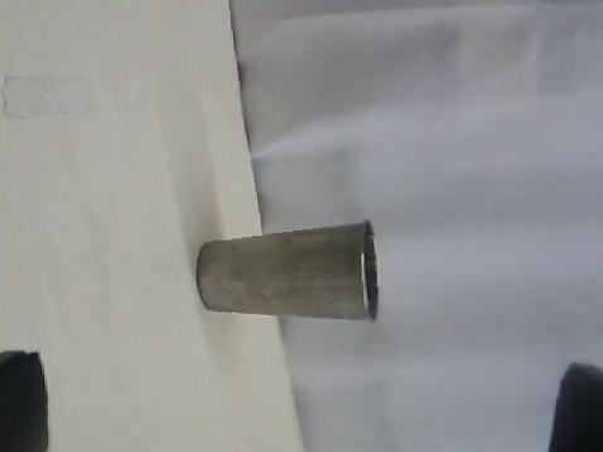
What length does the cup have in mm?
About 162 millimetres.

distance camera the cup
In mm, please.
About 506 millimetres.

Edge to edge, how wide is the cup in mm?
About 72 millimetres.

